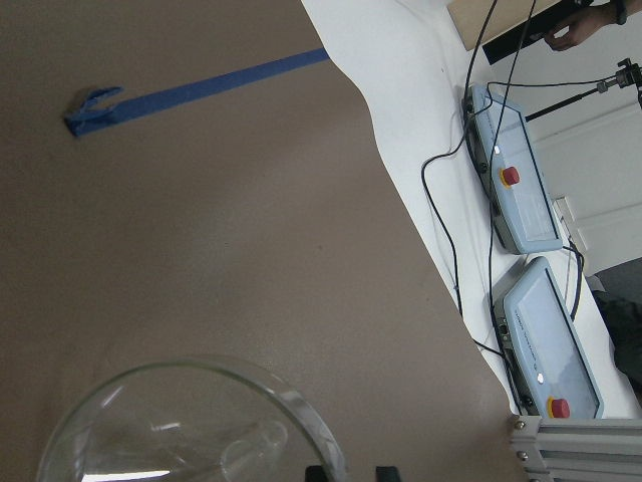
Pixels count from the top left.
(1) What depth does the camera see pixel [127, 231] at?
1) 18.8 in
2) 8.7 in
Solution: 2
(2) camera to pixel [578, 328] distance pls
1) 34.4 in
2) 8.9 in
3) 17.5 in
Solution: 1
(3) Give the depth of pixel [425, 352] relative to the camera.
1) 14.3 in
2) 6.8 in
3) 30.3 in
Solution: 1
